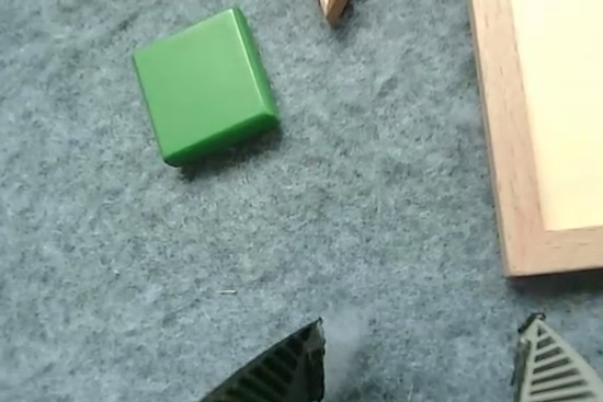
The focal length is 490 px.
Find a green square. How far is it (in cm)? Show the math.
Pixel: (203, 87)
Endpoints: (181, 30), (227, 147)
Size in the image = sqrt((227 - 181)^2 + (147 - 30)^2) = 126 px
Physical size ≈ 3.6 cm
Distance from the camera = focal length * physical size / size in the image = 490 * 3.6 / 126 = 14.0 cm
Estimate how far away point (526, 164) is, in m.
0.12
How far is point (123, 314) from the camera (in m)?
0.15
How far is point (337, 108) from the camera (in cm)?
14.2
